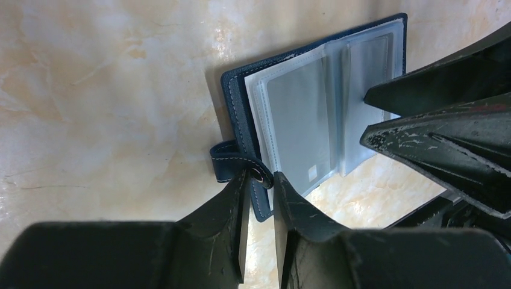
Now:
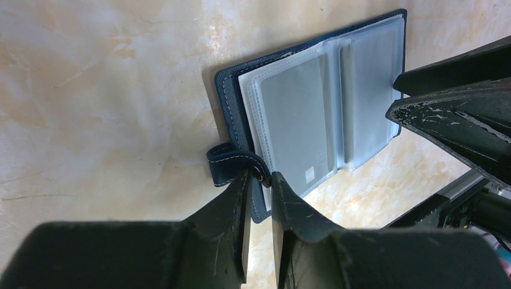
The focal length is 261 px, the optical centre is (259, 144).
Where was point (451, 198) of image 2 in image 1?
[454, 202]
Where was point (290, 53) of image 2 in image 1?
[293, 56]
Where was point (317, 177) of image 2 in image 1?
[320, 176]
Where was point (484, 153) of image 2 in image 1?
moved
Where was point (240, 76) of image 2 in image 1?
[246, 77]
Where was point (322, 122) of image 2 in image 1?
[323, 122]
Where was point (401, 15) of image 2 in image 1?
[401, 19]
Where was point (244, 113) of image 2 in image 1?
[247, 112]
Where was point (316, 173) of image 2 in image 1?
[318, 171]
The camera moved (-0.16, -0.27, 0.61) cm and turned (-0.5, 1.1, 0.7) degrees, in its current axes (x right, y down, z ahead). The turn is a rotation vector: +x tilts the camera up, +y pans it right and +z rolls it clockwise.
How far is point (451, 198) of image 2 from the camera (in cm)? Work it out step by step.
In image 1: (454, 202)
Lens distortion: small
Corrected for the turn = (454, 202) rotated by (0.5, -1.1, -0.7) degrees = (447, 197)
Disparity in x = 447 − 451 = -4 px, too small to triangulate
Depth by eye ≈ 37.9 cm
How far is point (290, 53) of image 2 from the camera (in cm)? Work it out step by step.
In image 1: (293, 56)
Lens distortion: small
Corrected for the turn = (293, 56) rotated by (0.5, -1.1, -0.7) degrees = (287, 53)
Disparity in x = 287 − 290 = -3 px, too small to triangulate
Depth by eye ≈ 14.5 cm
